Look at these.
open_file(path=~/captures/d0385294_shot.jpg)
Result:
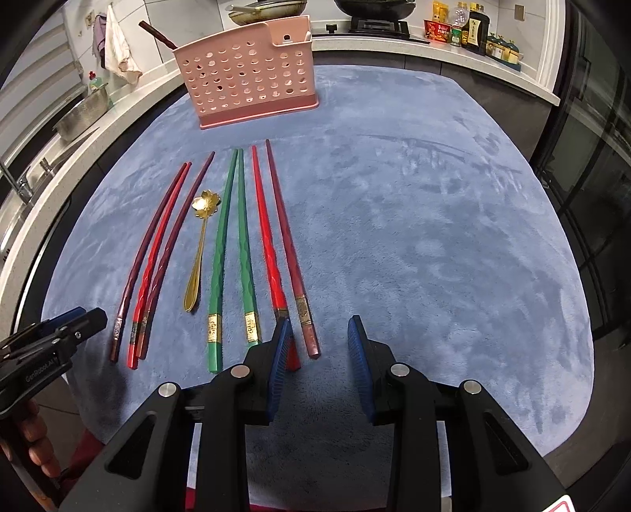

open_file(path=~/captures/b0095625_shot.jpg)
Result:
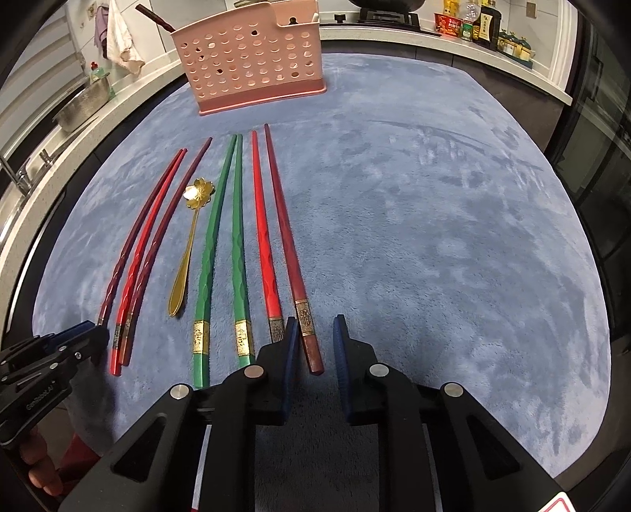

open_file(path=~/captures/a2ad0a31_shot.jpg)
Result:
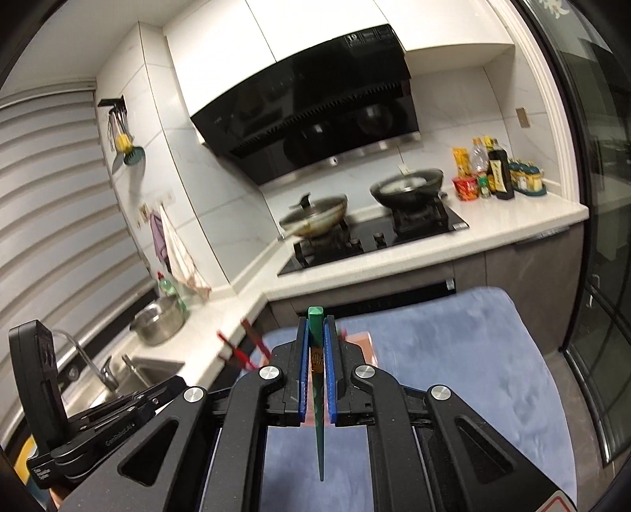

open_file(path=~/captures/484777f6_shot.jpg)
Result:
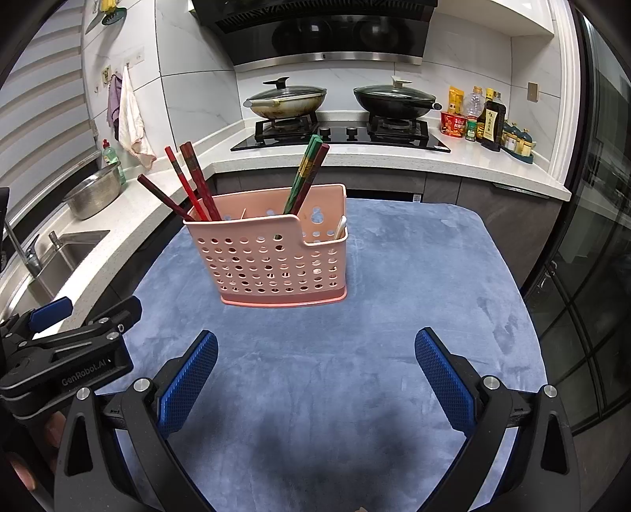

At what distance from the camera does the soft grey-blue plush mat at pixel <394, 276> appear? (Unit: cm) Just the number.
36

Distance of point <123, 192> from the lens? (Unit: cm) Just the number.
65

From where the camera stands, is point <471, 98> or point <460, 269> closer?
point <460, 269>

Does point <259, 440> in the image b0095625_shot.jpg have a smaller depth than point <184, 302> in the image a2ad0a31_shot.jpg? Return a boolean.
True

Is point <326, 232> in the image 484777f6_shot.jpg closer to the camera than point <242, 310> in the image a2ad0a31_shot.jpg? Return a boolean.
True

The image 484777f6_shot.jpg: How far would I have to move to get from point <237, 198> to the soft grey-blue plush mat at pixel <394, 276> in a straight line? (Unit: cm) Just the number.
25

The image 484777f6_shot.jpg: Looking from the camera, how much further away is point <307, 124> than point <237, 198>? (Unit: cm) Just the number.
57

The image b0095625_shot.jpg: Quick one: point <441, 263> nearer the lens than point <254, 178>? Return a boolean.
True

